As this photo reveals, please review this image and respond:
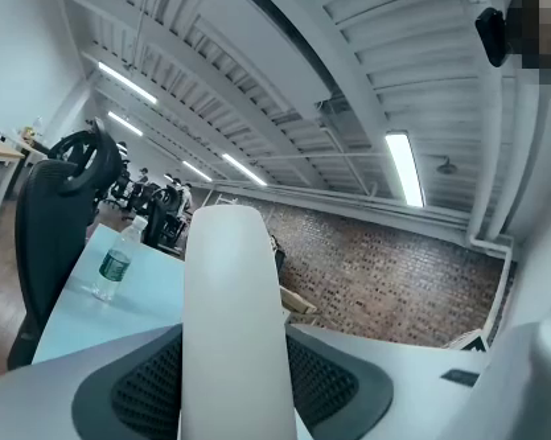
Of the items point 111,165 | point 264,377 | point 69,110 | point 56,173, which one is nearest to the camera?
point 264,377

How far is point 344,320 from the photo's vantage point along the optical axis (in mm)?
3120

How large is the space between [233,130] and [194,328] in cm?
446.8

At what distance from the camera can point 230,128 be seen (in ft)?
13.062

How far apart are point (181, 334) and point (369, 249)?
3839mm

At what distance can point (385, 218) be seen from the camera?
334.3 centimetres

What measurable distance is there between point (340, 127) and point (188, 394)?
303.7 centimetres

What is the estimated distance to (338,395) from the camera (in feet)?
0.178

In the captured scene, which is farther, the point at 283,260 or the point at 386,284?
the point at 283,260

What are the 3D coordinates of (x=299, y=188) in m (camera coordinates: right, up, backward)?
(0.532, 0.699, -4.449)

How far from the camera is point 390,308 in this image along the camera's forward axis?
9.351 ft

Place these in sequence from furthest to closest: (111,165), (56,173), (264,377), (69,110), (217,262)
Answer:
(69,110), (111,165), (56,173), (217,262), (264,377)

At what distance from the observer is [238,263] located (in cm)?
10.3

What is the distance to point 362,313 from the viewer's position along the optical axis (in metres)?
3.028

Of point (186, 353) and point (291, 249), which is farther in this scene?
point (291, 249)

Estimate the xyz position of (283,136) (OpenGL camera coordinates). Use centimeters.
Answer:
(17.1, 148.3, -346.5)

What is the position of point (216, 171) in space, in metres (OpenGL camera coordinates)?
(-1.568, 1.333, -5.121)

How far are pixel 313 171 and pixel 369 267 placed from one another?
2.133 meters

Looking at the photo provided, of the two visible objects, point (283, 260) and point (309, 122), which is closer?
point (309, 122)

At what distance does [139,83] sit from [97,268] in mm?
4153

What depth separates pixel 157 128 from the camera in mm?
4029

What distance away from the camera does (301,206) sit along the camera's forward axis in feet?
15.189

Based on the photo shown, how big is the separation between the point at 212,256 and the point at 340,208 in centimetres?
405.5
